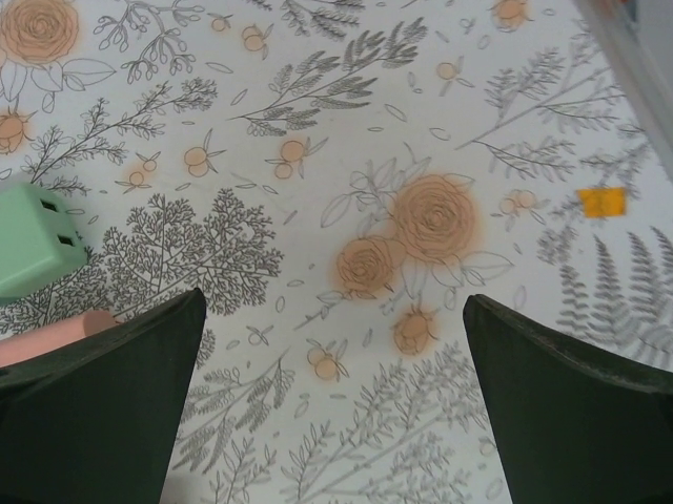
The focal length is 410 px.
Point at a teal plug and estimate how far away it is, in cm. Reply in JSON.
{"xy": [40, 246], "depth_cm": 17.1}
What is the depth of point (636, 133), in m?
0.214
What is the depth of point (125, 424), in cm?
9.5
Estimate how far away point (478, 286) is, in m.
0.203
